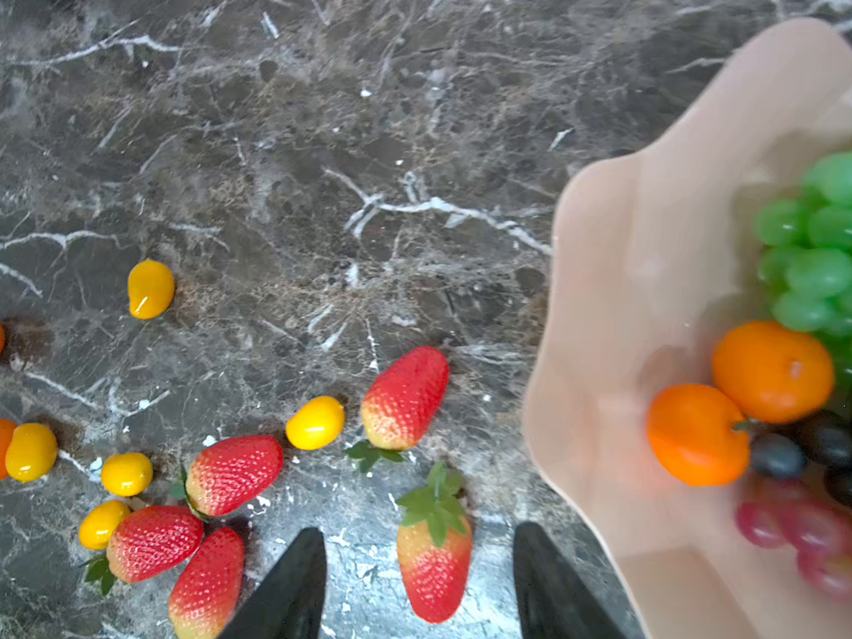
If the orange at <772, 366> were moved to the other side of the strawberry at <207, 589>, which way would it travel in the picture, left or right?
Left.

After spinning the image half a turn, is the orange at <772, 366> on the right-hand side?
No.

If the fruit bowl at <657, 249> swapped spots with whatever lies at the centre of the frame, would the centre item head left or right?
Right.

For someone behind the camera facing the same way, is the strawberry at <207, 589> on their right-hand side?
No.

